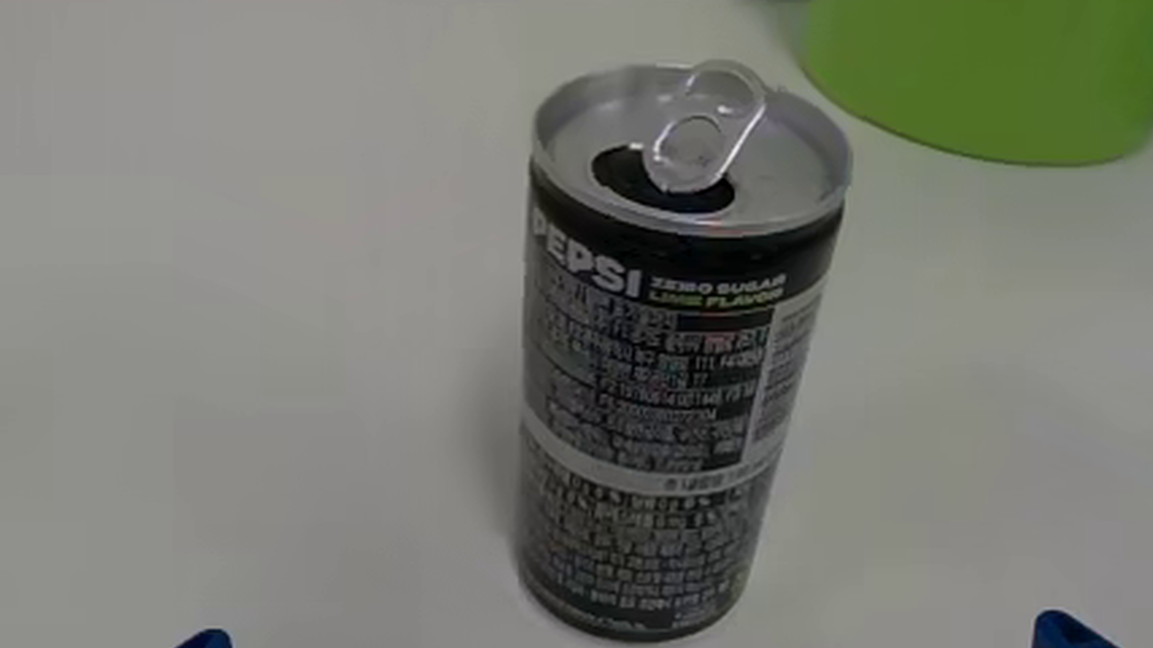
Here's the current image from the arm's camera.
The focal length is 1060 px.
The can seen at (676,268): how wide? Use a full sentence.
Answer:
The estimated width of the can seen at (676,268) is 4.9 centimeters.
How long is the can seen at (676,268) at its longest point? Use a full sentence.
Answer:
The length of the can seen at (676,268) is about 11.1 centimeters.
